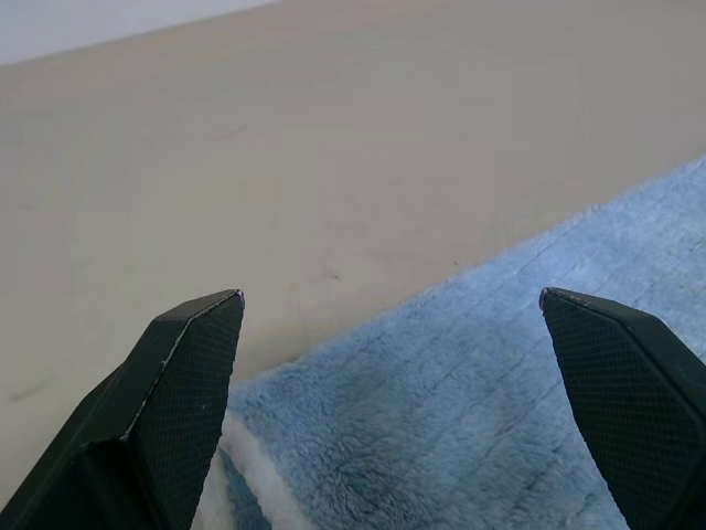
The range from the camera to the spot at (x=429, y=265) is 7 in.
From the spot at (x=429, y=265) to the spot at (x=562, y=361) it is 3 in.
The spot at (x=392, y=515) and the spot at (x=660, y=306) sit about 4 in from each other.
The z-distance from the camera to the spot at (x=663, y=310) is 6 in.
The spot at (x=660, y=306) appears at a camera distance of 6 in.
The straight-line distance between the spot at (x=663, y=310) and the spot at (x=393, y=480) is 4 in.
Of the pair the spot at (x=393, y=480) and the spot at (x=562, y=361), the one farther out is the spot at (x=393, y=480).
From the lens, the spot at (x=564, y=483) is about 4 in away.
